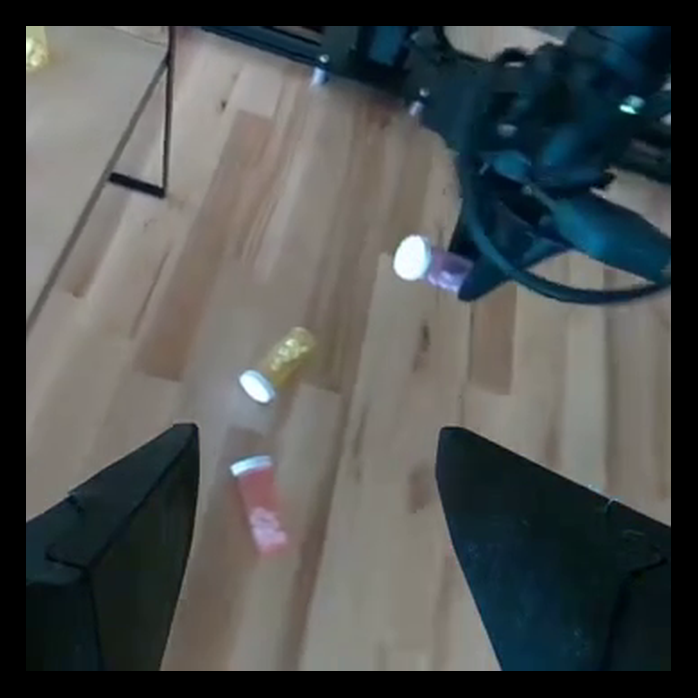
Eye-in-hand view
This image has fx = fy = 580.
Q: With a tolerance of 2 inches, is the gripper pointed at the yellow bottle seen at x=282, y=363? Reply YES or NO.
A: NO
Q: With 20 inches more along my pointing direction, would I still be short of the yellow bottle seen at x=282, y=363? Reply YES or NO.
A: NO
